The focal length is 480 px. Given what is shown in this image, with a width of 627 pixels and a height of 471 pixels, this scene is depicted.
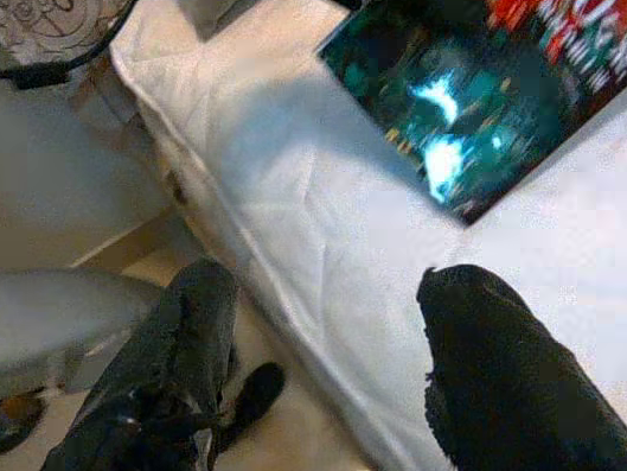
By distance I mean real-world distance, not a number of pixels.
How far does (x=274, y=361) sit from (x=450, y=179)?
693 mm

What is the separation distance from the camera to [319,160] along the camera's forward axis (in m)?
0.324

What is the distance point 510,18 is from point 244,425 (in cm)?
79.8

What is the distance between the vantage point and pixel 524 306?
0.085 metres

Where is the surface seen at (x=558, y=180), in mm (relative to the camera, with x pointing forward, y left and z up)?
(277, -138, 31)

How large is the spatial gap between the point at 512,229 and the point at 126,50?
1.179 ft

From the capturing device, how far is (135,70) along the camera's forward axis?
42.3cm

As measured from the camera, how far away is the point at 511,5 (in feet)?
0.867

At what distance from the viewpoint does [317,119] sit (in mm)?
336

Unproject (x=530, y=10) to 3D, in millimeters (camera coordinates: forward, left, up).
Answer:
(264, -116, 121)

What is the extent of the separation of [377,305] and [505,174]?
0.105 meters

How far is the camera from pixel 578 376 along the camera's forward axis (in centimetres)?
6.8

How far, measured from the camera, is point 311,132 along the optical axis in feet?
1.095

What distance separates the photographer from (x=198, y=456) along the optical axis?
0.068m

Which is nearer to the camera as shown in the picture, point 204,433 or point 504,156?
point 204,433

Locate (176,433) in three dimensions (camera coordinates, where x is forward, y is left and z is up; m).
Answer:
(0.064, 0.019, -0.027)

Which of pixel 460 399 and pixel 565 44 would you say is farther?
pixel 565 44

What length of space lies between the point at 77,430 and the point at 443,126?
0.260 m

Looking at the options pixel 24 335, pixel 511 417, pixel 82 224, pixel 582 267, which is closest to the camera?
pixel 511 417

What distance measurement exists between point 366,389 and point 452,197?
0.422ft

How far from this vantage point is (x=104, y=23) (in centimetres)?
47.4

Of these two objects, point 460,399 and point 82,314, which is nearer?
point 460,399

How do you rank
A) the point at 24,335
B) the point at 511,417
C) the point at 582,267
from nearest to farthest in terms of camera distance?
the point at 511,417
the point at 582,267
the point at 24,335
